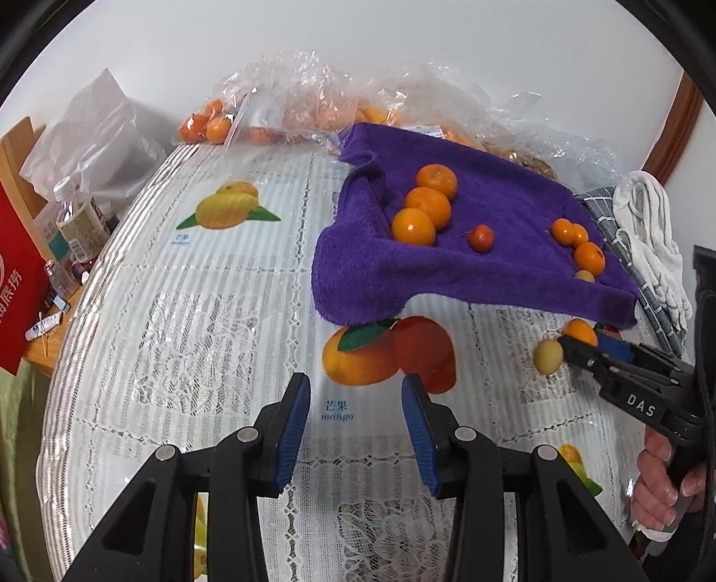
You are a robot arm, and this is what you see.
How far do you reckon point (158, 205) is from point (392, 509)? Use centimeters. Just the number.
29.6
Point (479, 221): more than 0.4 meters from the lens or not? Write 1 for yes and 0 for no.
0
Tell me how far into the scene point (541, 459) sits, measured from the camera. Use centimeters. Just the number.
5.8
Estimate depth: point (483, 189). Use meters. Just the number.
0.308
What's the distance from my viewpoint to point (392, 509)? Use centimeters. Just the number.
11.0
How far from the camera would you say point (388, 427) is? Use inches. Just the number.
5.4
